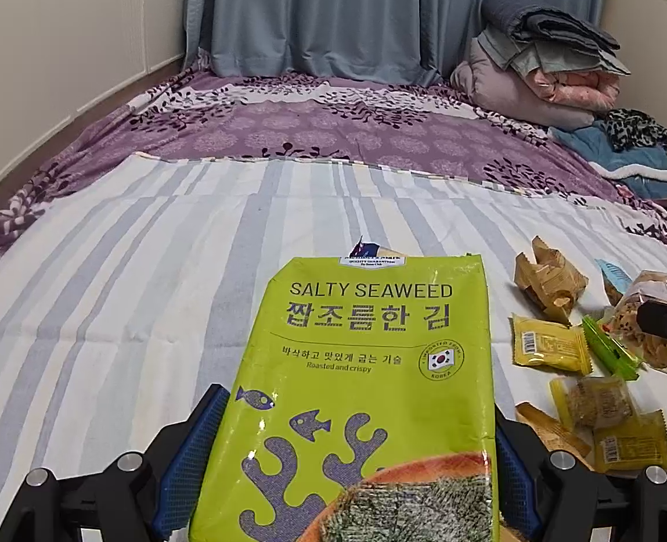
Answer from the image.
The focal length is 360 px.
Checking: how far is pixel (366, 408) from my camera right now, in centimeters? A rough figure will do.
Its depth is about 10 centimeters.
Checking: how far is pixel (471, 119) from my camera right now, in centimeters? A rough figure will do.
Its depth is about 109 centimeters.
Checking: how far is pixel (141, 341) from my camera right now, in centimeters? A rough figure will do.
Its depth is about 23 centimeters.
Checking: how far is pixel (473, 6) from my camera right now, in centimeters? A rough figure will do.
Its depth is about 117 centimeters.
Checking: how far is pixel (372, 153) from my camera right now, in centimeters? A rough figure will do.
Its depth is about 74 centimeters.
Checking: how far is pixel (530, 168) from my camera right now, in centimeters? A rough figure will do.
Its depth is about 85 centimeters.
